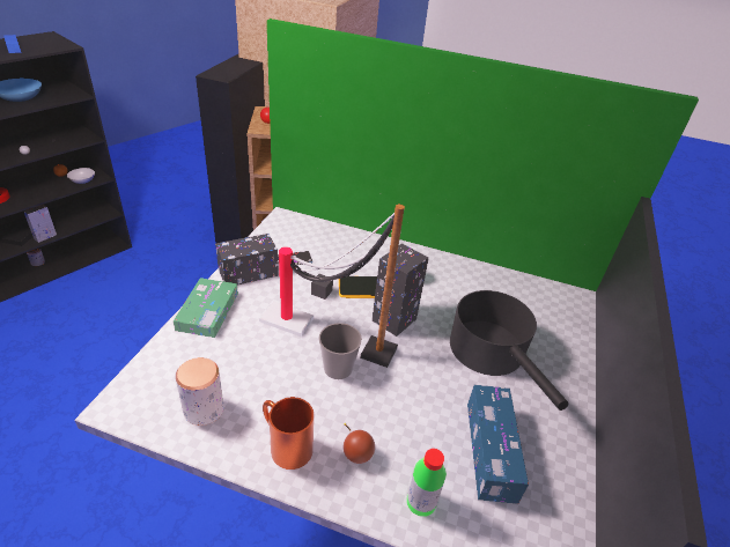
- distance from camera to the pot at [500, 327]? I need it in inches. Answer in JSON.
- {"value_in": 48.3}
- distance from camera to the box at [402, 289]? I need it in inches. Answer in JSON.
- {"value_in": 43.3}
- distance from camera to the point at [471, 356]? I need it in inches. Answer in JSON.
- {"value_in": 43.5}
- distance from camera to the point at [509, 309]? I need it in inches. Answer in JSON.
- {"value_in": 47.0}
